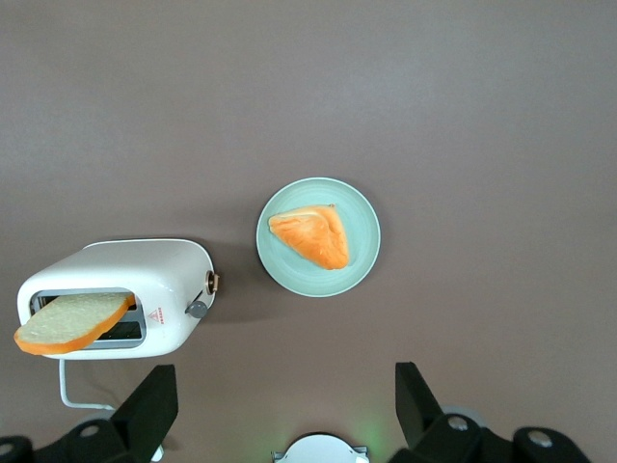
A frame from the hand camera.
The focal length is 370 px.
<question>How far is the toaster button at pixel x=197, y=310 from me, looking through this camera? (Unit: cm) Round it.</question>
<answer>50 cm</answer>
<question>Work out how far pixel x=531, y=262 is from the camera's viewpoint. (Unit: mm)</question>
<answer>627 mm</answer>
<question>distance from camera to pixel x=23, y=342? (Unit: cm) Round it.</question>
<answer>42 cm</answer>
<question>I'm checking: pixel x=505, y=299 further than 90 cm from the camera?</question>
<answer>No</answer>
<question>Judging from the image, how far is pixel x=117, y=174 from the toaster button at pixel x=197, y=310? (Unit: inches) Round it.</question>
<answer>11 in</answer>
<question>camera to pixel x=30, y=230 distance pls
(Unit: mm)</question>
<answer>627 mm</answer>
